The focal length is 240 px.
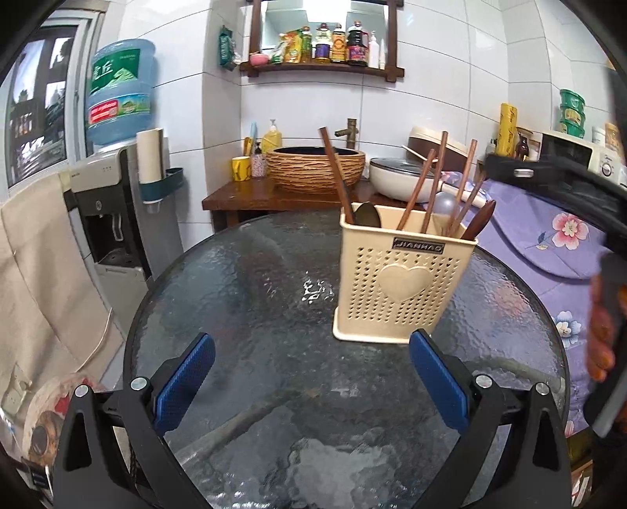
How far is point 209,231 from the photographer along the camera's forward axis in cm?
90.6

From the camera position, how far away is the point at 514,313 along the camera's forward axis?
0.324 metres

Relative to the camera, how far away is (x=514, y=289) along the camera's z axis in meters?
0.382

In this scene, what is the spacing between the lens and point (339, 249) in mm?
494

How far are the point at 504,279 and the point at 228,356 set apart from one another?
56.1cm

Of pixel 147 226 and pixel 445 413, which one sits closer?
pixel 445 413

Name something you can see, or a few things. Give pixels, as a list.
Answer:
- glass tabletop [251, 298]

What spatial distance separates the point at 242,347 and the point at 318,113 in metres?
1.093

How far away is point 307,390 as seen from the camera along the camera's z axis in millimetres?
233

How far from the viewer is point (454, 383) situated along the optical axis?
0.068 m

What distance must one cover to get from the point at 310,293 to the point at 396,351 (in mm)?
160

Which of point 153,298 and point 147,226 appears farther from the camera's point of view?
point 147,226

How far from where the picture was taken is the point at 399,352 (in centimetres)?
27.7

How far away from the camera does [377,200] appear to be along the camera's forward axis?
2.602ft

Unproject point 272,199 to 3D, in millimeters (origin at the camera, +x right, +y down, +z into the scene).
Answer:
(-132, -209, 767)

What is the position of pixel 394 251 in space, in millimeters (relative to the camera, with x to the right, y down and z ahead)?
(75, -11, 214)

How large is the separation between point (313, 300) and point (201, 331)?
17.0cm

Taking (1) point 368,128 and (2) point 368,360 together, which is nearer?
(2) point 368,360
